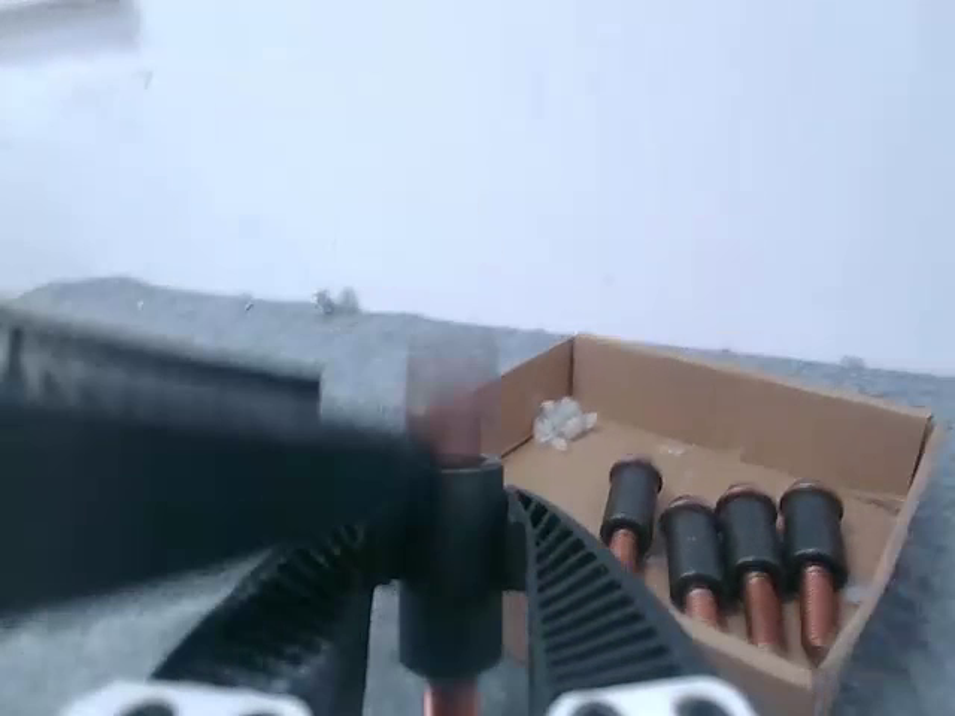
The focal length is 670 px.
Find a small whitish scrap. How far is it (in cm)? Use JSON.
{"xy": [561, 421], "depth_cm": 29.8}
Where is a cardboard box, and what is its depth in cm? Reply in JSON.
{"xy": [718, 425], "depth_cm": 28.1}
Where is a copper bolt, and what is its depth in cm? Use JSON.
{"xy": [816, 589], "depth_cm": 19.7}
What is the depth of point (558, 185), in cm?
40.4
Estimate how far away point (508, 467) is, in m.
0.285
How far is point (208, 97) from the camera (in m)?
0.485
